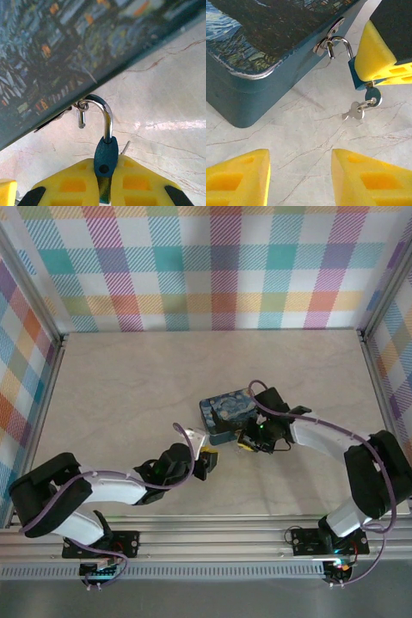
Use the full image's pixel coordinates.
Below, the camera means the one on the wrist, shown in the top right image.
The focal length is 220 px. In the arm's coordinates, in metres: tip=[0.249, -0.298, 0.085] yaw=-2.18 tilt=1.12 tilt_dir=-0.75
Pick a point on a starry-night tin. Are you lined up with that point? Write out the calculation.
Starry-night tin: pixel (237, 13)
Where the gripper would land, going straight down: (272, 189)
Offset right in the picture ≈ -0.040 m
Offset up in the picture ≈ 0.077 m
Picture right, in the arm's axes = (cos(yaw), sin(yaw)) = (cos(-2.18), sin(-2.18)) = (-0.572, -0.820)
Picture up, in the arm's axes = (-sin(yaw), cos(yaw)) = (0.820, -0.572)
Move = offset right × picture right + offset up × picture up = -0.040 × (-0.572, -0.820) + 0.077 × (0.820, -0.572) = (0.086, -0.011) m
Goal = tip + move = (0.249, -0.298) + (0.086, -0.011) = (0.335, -0.309) m
Length of the move = √(0.086² + (-0.011)²) = 0.087 m
Lined up (within 0.02 m)? 0.087 ≥ 0.02, so no
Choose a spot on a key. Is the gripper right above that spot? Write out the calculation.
Key: pixel (370, 96)
Where the gripper would land, going straight down: (272, 189)
Offset right in the picture ≈ 0.058 m
Offset up in the picture ≈ 0.054 m
Picture right, in the arm's axes = (cos(yaw), sin(yaw)) = (cos(-2.18), sin(-2.18)) = (-0.572, -0.820)
Picture up, in the arm's axes = (-sin(yaw), cos(yaw)) = (0.820, -0.572)
Move = offset right × picture right + offset up × picture up = 0.058 × (-0.572, -0.820) + 0.054 × (0.820, -0.572) = (0.011, -0.078) m
Goal = tip + move = (0.249, -0.298) + (0.011, -0.078) = (0.260, -0.376) m
Length of the move = √(0.011² + (-0.078)²) = 0.079 m
Lined up (within 0.02 m)? 0.079 ≥ 0.02, so no
